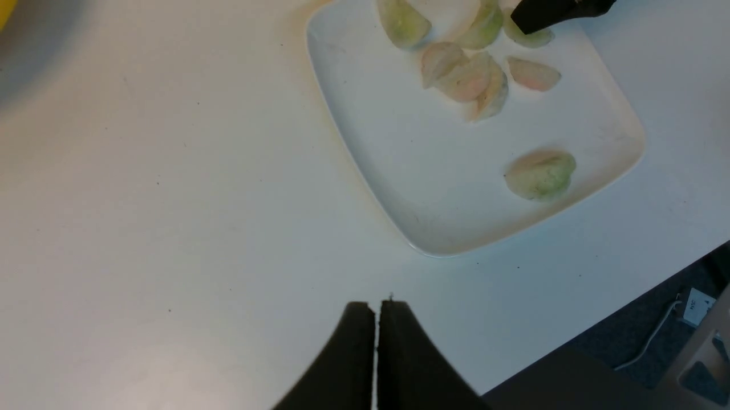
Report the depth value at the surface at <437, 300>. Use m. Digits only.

0.395

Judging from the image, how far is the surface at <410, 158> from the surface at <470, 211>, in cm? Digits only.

6.4

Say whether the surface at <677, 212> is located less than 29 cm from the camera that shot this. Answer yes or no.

no

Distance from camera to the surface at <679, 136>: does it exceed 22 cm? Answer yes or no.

yes

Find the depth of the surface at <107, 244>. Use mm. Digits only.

370

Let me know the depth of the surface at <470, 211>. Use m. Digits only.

0.413

